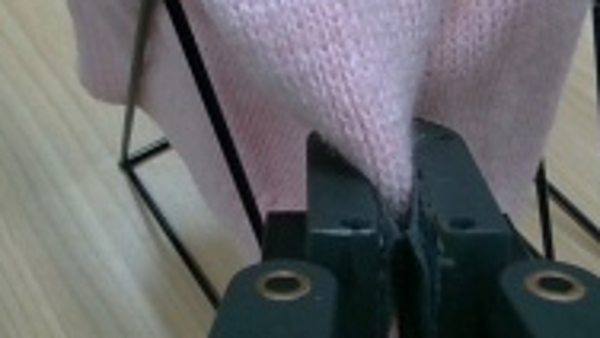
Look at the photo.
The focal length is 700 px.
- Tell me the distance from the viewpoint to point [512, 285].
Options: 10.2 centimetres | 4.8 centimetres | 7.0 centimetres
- 7.0 centimetres
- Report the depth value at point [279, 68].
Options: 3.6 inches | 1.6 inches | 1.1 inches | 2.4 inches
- 3.6 inches
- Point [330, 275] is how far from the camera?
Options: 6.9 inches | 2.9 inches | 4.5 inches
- 2.9 inches
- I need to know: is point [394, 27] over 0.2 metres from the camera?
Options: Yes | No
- No
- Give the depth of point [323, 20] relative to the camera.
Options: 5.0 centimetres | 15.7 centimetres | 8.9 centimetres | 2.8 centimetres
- 8.9 centimetres
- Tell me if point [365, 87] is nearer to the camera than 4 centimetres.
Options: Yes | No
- No
